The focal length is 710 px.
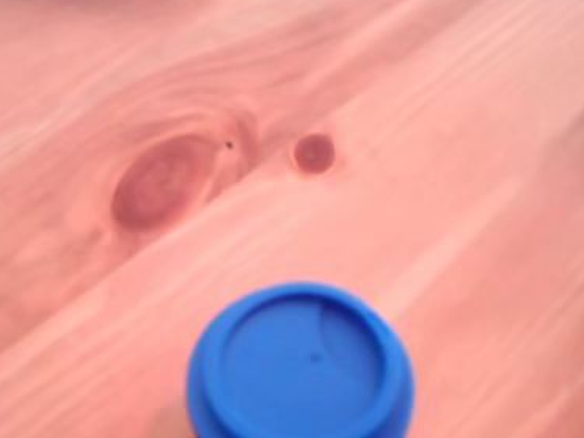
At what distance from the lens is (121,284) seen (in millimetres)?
161

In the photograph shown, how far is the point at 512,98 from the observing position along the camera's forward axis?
219mm

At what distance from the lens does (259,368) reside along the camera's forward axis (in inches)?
4.22

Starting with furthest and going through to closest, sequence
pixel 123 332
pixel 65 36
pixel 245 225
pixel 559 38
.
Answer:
1. pixel 559 38
2. pixel 65 36
3. pixel 245 225
4. pixel 123 332

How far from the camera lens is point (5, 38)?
19.2 cm

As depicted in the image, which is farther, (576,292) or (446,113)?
(446,113)

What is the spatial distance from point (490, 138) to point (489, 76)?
0.025 meters

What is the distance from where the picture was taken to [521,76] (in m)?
0.225

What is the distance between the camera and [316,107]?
20.2cm

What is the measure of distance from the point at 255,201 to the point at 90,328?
2.08 inches

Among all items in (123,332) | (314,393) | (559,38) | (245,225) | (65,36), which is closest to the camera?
(314,393)

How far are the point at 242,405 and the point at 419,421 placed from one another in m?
0.067

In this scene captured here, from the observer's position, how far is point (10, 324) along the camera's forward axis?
5.91 inches

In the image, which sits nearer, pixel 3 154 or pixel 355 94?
pixel 3 154

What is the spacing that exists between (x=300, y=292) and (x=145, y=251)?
0.063 meters

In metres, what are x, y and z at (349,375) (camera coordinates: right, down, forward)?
(0.009, 0.024, 0.108)

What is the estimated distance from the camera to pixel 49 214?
167 mm

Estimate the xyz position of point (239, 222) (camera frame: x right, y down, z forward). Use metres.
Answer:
(-0.013, 0.001, 0.176)

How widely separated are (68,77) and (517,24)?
14.1cm

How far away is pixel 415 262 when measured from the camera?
180 millimetres

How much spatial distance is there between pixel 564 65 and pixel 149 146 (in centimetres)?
13.4

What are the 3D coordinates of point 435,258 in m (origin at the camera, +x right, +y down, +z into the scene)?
(0.037, 0.010, 0.182)

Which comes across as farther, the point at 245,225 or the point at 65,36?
the point at 65,36
